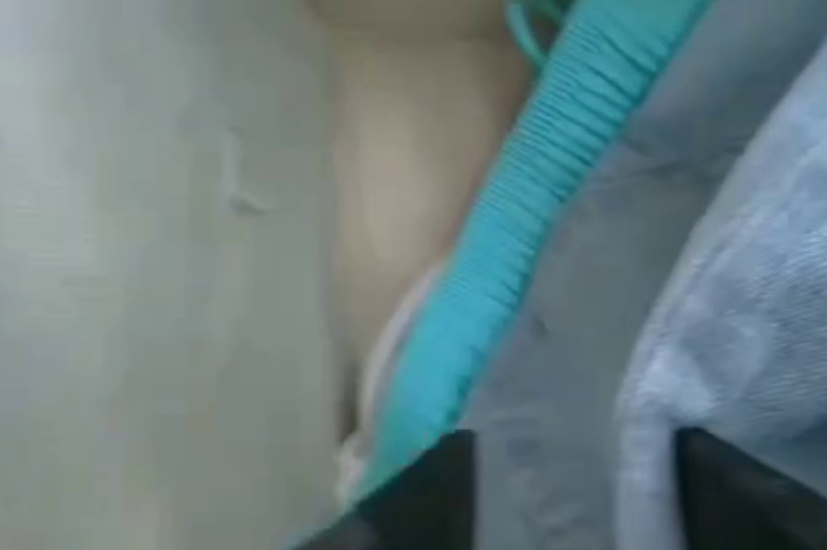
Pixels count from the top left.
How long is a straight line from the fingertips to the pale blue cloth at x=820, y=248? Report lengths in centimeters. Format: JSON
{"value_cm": 5.1}
